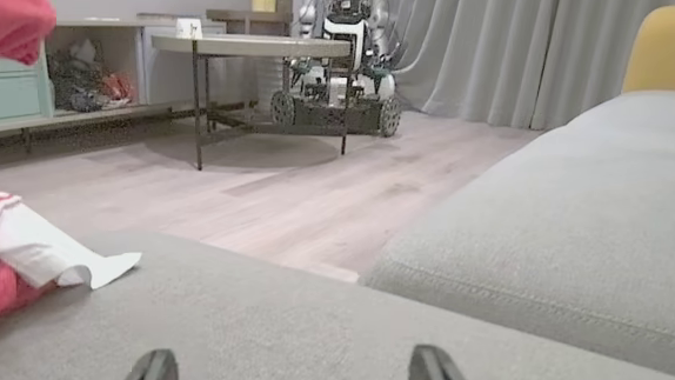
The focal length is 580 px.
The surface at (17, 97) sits 213.8 cm from the camera.
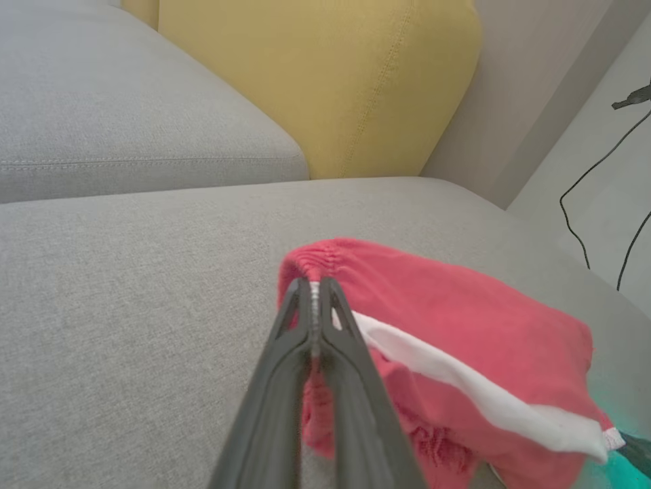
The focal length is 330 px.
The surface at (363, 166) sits 70.4 cm from the camera.
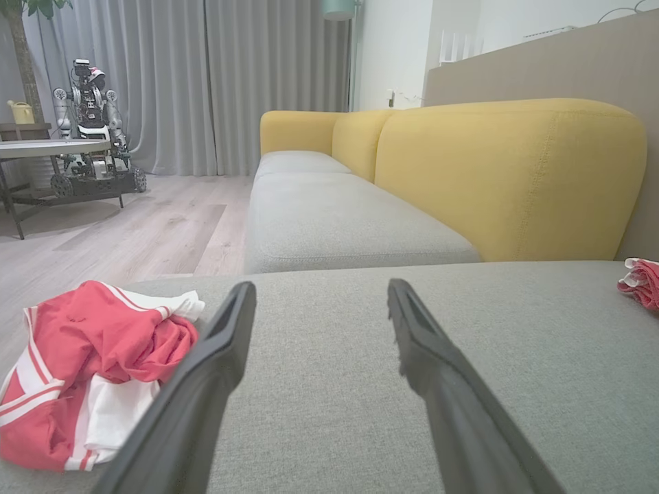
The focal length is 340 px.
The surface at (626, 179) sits 74.8 cm from the camera.
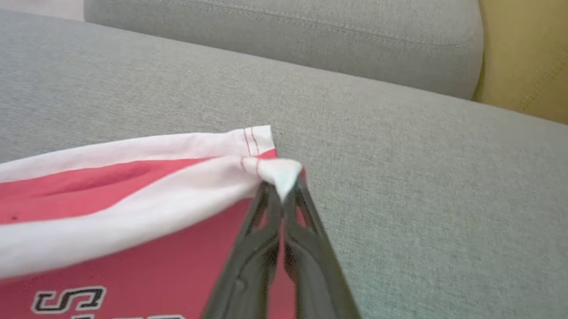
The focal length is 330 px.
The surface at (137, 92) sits 24.5 cm from the camera.
